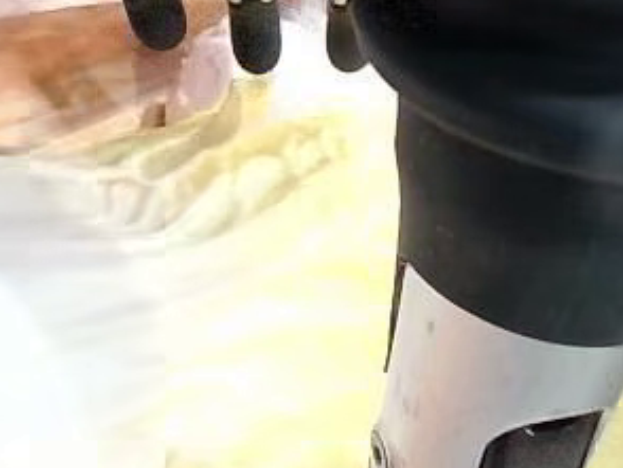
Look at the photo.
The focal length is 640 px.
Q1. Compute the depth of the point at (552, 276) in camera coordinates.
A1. Depth: 6.3 centimetres.

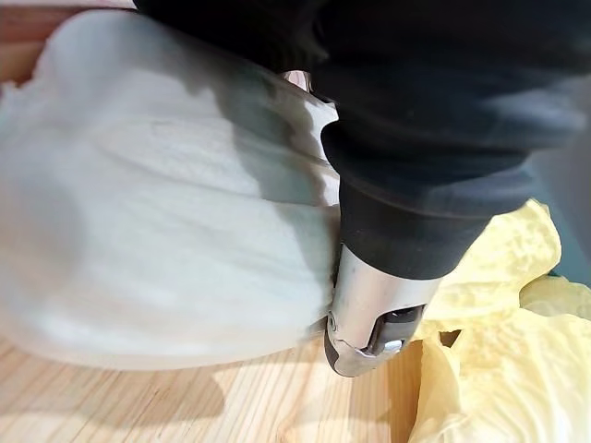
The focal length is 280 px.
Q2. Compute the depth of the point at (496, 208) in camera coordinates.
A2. Depth: 5.1 centimetres.

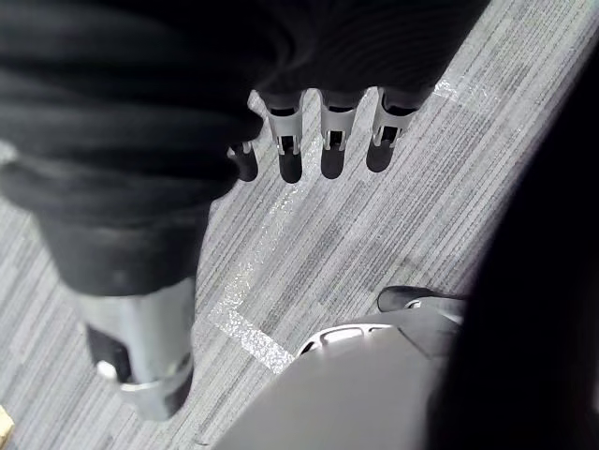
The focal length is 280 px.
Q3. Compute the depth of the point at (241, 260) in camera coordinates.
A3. Depth: 62.3 centimetres.

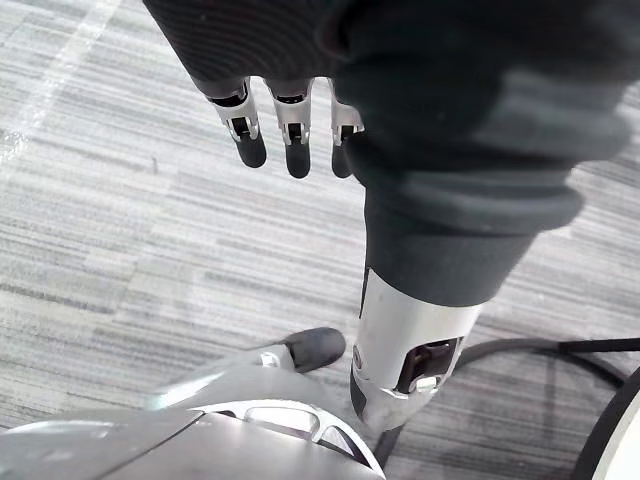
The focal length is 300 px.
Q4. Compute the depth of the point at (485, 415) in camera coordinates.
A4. Depth: 54.9 centimetres.

